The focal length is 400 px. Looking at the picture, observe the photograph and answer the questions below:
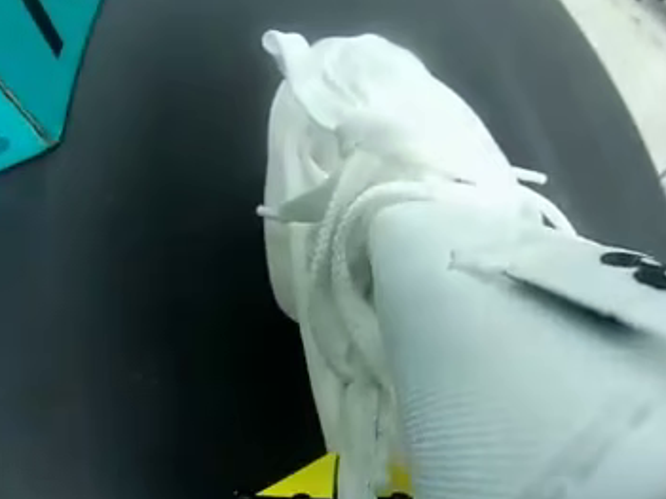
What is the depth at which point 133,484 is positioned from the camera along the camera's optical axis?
14.0 centimetres

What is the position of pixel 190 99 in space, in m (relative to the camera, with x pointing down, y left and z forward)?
(-0.084, 0.078, 0.200)

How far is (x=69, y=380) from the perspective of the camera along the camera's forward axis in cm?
15.1

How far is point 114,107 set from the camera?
0.197 meters

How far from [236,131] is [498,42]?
0.623 feet

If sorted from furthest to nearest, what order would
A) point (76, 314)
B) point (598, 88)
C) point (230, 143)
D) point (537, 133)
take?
point (598, 88) > point (537, 133) > point (230, 143) > point (76, 314)

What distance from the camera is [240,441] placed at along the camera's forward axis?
151 millimetres

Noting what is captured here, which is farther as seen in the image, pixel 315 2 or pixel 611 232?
pixel 315 2

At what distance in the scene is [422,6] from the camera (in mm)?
243

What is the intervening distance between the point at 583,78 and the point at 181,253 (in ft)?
0.980

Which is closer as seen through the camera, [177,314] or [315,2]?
[177,314]

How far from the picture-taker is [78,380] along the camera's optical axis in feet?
0.497

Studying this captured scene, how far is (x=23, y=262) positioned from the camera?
0.165 m

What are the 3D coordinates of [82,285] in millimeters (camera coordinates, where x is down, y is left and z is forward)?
(13, 120, 165)

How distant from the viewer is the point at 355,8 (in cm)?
23.4

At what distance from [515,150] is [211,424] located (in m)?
0.211

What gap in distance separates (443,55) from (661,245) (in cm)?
19.4
